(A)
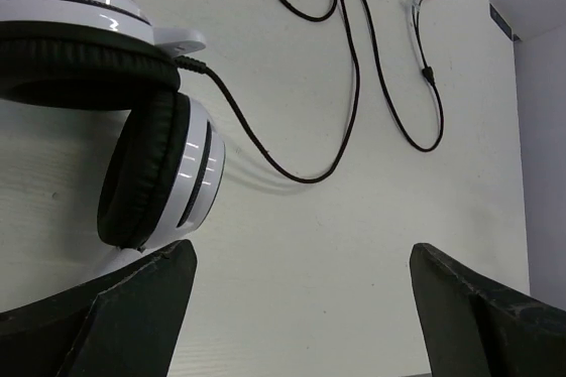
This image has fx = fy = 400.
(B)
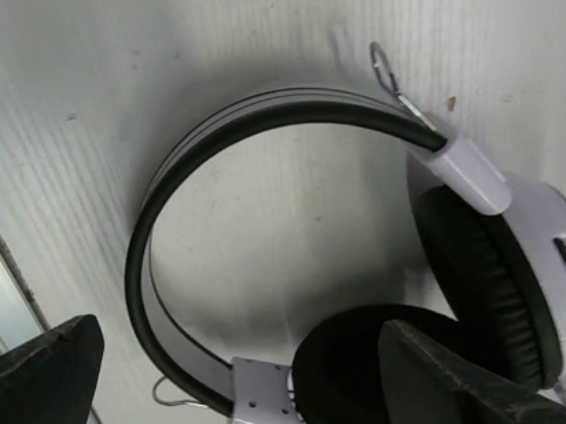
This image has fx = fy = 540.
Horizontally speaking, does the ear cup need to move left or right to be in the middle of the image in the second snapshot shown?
left

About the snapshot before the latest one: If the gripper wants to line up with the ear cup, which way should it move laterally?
left

